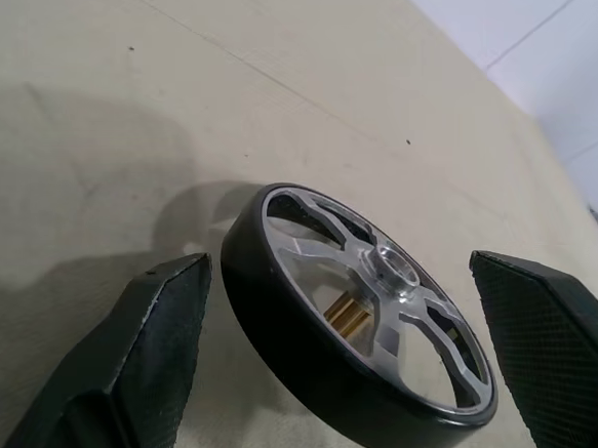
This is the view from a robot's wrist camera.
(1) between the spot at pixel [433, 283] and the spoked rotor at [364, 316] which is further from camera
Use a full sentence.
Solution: Comparing the spot at pixel [433, 283] with the spoked rotor at [364, 316], the object at greater depth is the spot at pixel [433, 283].
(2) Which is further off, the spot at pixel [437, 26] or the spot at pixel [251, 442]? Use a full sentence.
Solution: Seen from the camera, of the spot at pixel [437, 26] and the spot at pixel [251, 442] the further one is the spot at pixel [437, 26].
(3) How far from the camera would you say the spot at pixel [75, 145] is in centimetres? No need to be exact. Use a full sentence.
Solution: In camera coordinates, the spot at pixel [75, 145] has a depth of 11 cm.
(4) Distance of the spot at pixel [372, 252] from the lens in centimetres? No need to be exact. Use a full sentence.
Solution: Along the camera's viewing axis, the spot at pixel [372, 252] is 12 cm out.
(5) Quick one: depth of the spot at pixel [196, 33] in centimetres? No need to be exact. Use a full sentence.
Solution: From the lens, the spot at pixel [196, 33] is about 17 cm away.
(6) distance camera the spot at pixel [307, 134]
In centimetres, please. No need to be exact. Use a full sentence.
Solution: Measured from the camera, the spot at pixel [307, 134] is 19 cm away.
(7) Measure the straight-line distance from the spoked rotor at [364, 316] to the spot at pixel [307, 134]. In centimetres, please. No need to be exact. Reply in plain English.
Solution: Straight-line distance, the spoked rotor at [364, 316] to the spot at pixel [307, 134]: 10 cm.
